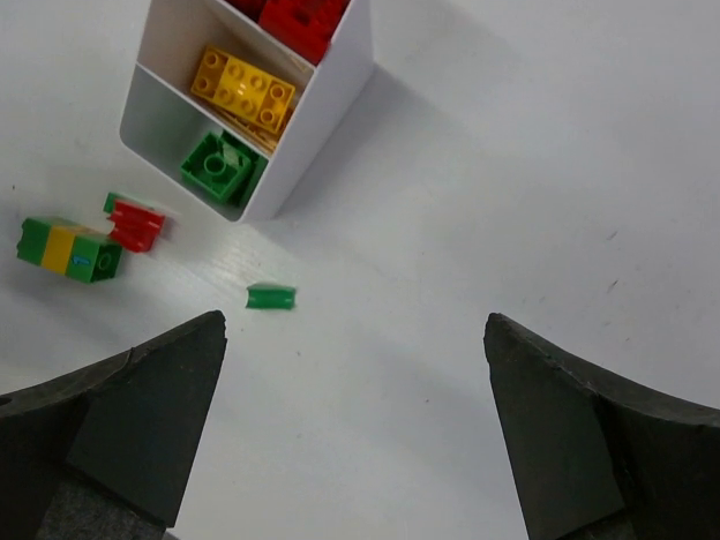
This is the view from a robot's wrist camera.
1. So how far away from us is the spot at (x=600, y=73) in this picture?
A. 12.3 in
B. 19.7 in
A.
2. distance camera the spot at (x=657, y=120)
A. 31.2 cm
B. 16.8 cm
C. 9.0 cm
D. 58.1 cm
A.
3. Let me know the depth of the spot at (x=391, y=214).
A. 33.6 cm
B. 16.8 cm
A.
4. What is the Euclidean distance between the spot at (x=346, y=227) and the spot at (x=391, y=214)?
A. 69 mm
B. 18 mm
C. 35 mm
C.
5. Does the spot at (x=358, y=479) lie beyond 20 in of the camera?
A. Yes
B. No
B.
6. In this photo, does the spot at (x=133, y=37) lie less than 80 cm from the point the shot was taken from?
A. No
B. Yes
B.
